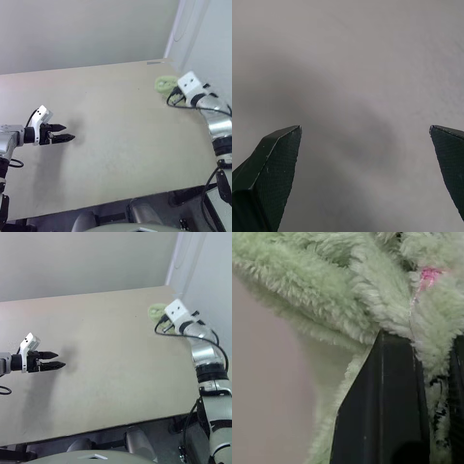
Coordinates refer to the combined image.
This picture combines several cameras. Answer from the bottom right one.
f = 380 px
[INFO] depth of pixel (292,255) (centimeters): 9.1
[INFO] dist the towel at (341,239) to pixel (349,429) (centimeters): 4.7
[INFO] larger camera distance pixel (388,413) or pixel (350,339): pixel (350,339)
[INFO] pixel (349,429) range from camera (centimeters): 6.5
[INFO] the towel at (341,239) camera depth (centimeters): 9.1
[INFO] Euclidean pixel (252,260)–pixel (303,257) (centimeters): 1.2
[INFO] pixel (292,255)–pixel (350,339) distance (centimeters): 2.5
